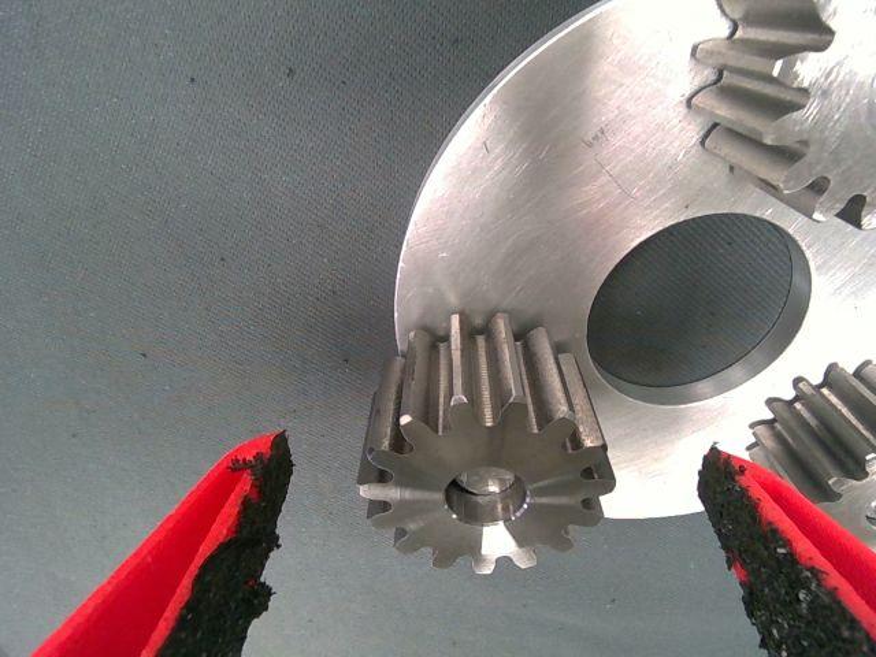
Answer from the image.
1. Reading across the image the way English is read, which one comes earlier, the chunky-toothed steel larger gear at pixel (x=485, y=459) or the smaller gear at pixel (x=819, y=438)?
The chunky-toothed steel larger gear.
2. To stop the smaller gear at pixel (x=819, y=438) from being pushed sideways into the chunky-toothed steel larger gear at pixel (x=485, y=459), which side of the smaller gear at pixel (x=819, y=438) should a stopper go on, left or right, as the camera sees it?
Left.
